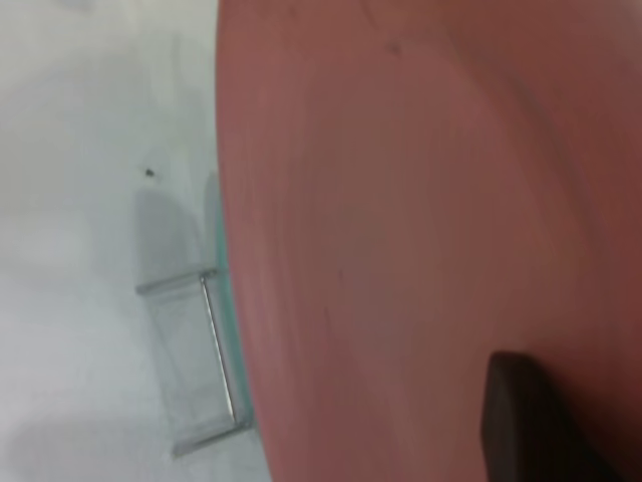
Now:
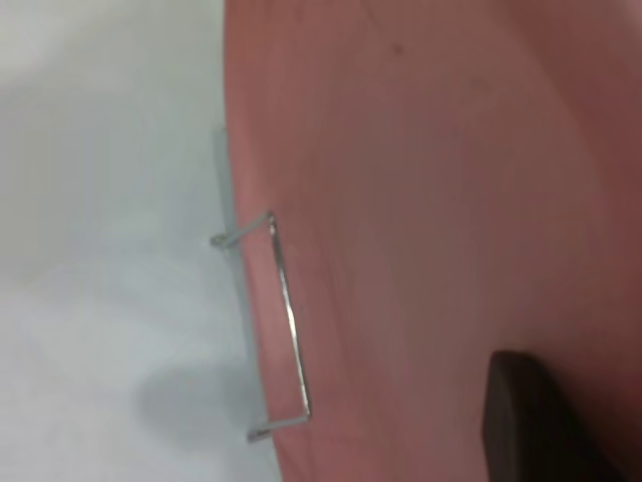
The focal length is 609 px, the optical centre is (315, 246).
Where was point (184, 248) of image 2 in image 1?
[93, 271]
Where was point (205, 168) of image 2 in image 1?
[116, 204]
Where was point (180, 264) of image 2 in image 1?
[88, 284]
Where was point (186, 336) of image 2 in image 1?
[89, 346]
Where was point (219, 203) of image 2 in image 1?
[126, 234]
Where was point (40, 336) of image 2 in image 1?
out of view
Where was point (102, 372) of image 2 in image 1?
[13, 372]
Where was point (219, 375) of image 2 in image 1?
[116, 379]
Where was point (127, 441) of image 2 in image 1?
[32, 432]
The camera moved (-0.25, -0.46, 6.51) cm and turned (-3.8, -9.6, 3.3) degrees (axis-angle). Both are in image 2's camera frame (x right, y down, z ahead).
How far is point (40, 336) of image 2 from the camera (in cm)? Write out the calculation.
Match in image 1: out of view, so can't triangulate
Depth by eye: about 24.9 cm
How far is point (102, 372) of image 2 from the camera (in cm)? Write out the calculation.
Match in image 1: (13, 372)
Lens distortion: small
Without the rotation = (13, 372) rotated by (3.8, 9.6, -3.3) degrees = (140, 337)
Shift in x = 140 - 102 = 38 px
Pixels from centre = 140 - 315 = -175 px
Depth = (focal length * move right - pixels from centre * move ahead) / shift = (609 * (-0.25) - (-175) * 6.51) / 38 = (-152.25 - (-1139.25)) / 38 = 987 / 38 = 26.0 cm
